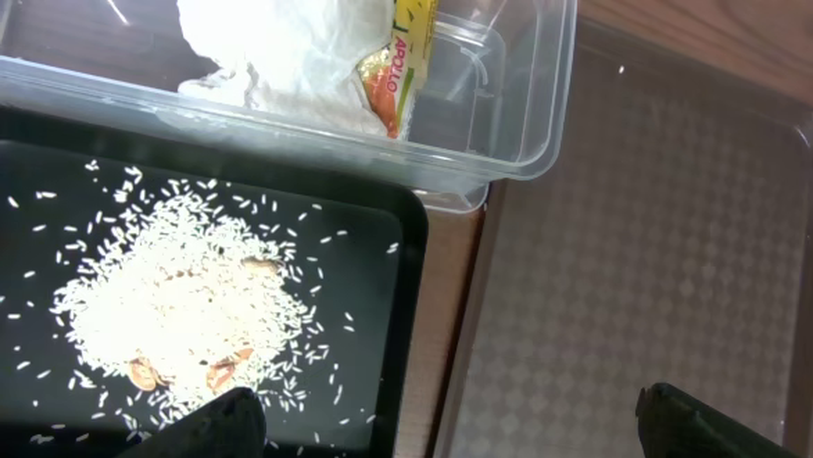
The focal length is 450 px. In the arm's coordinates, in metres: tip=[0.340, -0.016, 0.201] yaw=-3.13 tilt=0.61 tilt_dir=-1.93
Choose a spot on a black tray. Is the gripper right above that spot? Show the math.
Black tray: at (47, 145)
Spot straight below the gripper: (368, 335)
Offset right in the image ≈ -0.191 m
Offset up in the image ≈ 0.113 m
Image right, in the arm's axes = (cos(yaw), sin(yaw)) = (cos(-3.13), sin(-3.13)) = (-1.000, -0.012)
Image up, in the arm's axes = (-sin(yaw), cos(yaw)) = (0.012, -1.000)
Move = offset right · image right + offset up · image up = -0.191 · (-1.000, -0.012) + 0.113 · (0.012, -1.000) = (0.192, -0.111) m
Target = tip + move = (0.340, -0.016) + (0.192, -0.111) = (0.532, -0.127) m
Length of the move = √(0.192² + (-0.111)²) = 0.222 m
Lined up (within 0.02 m)? 0.222 ≥ 0.02, so no
